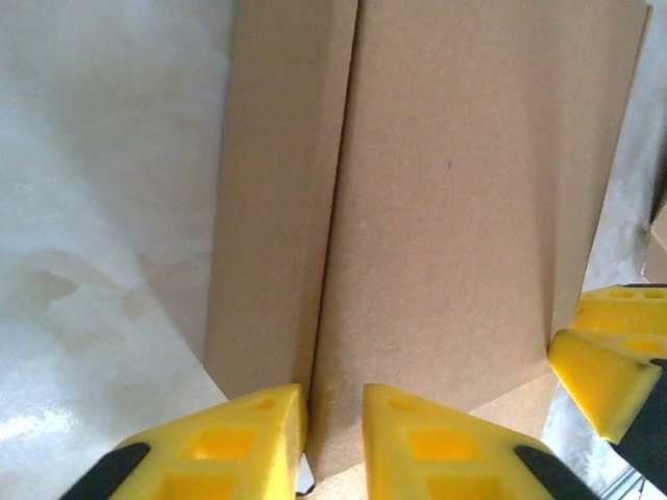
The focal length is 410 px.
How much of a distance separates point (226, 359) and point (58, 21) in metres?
0.094

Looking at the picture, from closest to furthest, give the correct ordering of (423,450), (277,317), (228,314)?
(423,450), (277,317), (228,314)

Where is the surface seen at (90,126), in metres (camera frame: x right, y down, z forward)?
(-0.059, -0.032, 0.101)

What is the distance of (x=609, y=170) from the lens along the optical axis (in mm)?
168

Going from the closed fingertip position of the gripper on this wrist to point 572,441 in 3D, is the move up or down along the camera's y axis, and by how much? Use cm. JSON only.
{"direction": "down", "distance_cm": 14.5}

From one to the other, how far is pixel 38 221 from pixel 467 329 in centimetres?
12.0

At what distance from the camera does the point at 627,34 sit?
5.88 inches

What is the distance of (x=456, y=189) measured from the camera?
10.7 centimetres

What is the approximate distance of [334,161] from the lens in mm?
84

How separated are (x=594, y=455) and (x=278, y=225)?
516mm

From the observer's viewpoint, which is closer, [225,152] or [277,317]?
[277,317]

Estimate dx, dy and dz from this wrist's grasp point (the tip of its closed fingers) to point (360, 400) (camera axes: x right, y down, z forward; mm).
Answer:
(7, 2, 6)

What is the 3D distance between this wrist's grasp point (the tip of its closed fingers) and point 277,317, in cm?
2.3

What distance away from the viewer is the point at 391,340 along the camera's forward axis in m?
0.102

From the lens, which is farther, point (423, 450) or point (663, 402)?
point (663, 402)

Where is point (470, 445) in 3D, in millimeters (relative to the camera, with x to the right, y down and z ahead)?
(23, 31, 65)

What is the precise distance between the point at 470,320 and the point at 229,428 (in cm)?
8.1

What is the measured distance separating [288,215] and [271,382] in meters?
0.041

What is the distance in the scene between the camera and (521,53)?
0.111m

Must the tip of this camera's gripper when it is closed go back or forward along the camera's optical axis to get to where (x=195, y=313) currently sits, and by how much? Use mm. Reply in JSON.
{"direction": "forward", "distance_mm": 35}

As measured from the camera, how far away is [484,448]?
0.063 m

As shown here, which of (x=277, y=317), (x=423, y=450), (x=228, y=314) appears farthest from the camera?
(x=228, y=314)

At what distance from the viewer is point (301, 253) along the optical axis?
0.088 meters

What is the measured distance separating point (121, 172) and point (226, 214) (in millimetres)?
29

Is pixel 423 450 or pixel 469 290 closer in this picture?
pixel 423 450

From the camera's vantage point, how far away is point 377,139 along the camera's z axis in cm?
8.6

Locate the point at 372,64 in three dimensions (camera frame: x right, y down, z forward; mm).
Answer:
(9, -37, 81)
